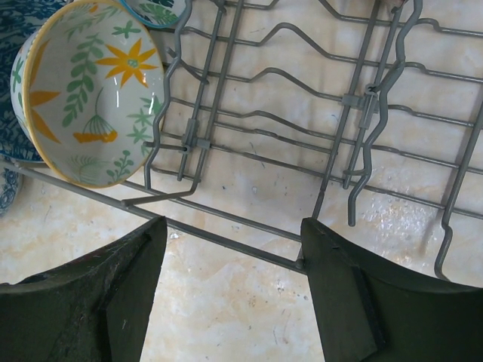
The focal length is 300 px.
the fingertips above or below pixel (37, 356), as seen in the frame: above
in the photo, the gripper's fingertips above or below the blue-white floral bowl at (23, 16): below
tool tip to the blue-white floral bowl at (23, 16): 21.9 centimetres
